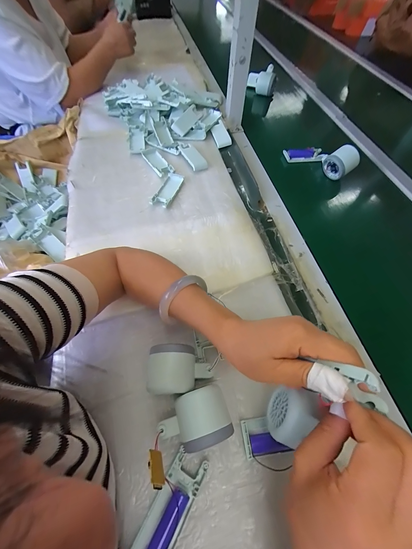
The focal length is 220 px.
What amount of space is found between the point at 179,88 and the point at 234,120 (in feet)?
0.86

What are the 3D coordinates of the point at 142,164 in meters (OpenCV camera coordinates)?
(-0.153, -0.263, 0.528)

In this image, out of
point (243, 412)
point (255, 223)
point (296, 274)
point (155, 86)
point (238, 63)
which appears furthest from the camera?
point (155, 86)

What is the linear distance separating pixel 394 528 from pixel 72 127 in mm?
936

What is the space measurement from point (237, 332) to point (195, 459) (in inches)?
6.77

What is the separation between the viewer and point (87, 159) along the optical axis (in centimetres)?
53.1

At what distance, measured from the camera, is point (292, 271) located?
394mm

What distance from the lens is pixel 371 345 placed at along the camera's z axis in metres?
0.64

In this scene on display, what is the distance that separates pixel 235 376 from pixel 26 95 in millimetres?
1014

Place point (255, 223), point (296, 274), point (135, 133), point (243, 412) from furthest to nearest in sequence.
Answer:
1. point (135, 133)
2. point (255, 223)
3. point (296, 274)
4. point (243, 412)

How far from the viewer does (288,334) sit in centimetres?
18.8

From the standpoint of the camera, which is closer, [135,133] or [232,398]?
[232,398]

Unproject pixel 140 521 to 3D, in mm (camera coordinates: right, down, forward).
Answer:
(-68, 257, 230)

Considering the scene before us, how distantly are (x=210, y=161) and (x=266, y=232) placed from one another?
0.24 m

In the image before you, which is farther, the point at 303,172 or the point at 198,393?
the point at 303,172

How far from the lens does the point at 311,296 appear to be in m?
0.37

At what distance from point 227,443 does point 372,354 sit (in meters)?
0.59

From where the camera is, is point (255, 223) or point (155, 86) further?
point (155, 86)

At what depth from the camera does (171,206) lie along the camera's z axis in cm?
46.2

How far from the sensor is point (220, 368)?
1.005 ft

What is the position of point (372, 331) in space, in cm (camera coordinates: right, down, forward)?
(48.8, 16.9, 64.7)

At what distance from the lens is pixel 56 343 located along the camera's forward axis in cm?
21.3

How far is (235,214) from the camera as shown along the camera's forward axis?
443mm
